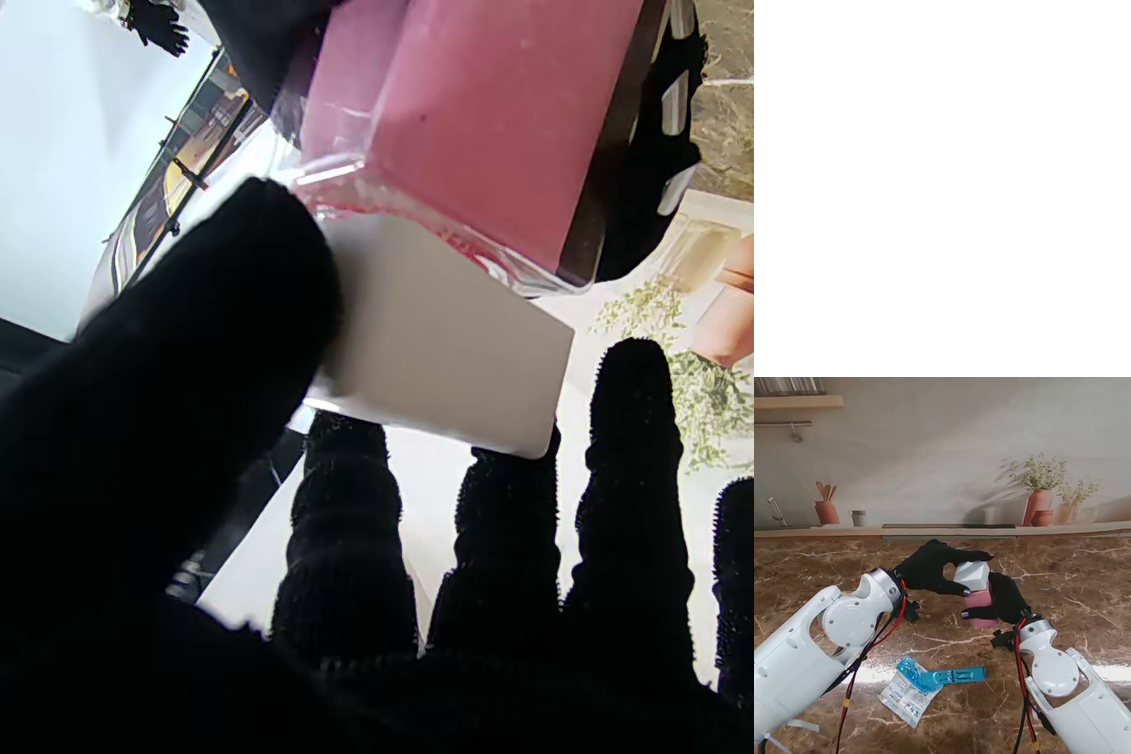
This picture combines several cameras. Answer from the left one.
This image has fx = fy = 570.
**Find the distance between the point at (125, 167) and the point at (34, 55). In feet, please. Answer in a sentence.**
The real-world distance between the point at (125, 167) and the point at (34, 55) is approximately 1.9 feet.

**Find the distance between the point at (730, 235) and the point at (22, 255). In feet, please. Answer in a sentence.**
The real-world distance between the point at (730, 235) and the point at (22, 255) is approximately 12.2 feet.

**Find the distance between the point at (735, 400) and the point at (616, 288). In feet, please. Answer in a sentence.**
The real-world distance between the point at (735, 400) and the point at (616, 288) is approximately 0.8 feet.

**How far is the point at (69, 42) from where the picture was taken, in feet? Answer in a sentence.**
The camera is separated from the point at (69, 42) by 9.3 feet.

**Which lies at the greater depth: the point at (34, 55) or the point at (22, 255)? Answer in a sentence.**
Looking at the point at (34, 55) and the point at (22, 255), the one further back is the point at (22, 255).

**Is the point at (730, 235) or the point at (616, 288) the nearer one? Answer in a sentence.**
Looking at the point at (730, 235) and the point at (616, 288), the camera sits closer to the point at (730, 235).

